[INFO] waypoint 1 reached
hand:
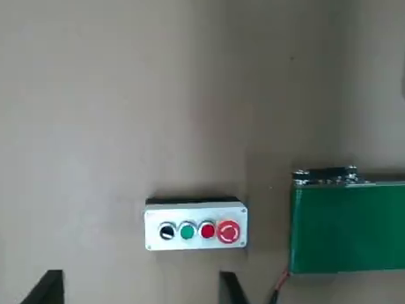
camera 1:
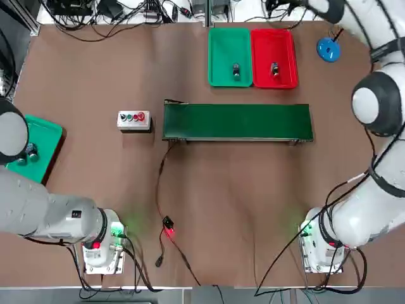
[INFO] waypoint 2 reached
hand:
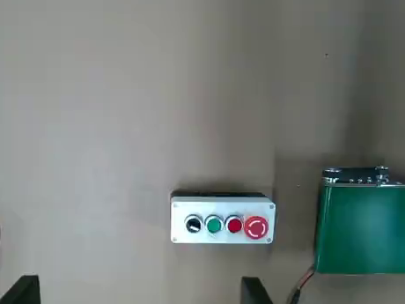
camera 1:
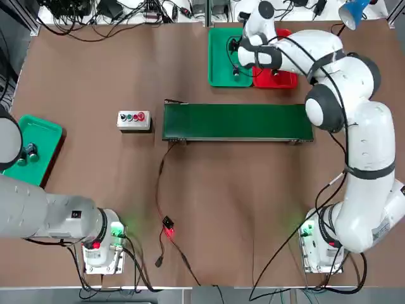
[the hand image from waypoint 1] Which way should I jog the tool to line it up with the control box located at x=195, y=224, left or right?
Right.
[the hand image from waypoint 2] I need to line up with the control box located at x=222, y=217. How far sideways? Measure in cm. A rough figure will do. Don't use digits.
Right ten centimetres.
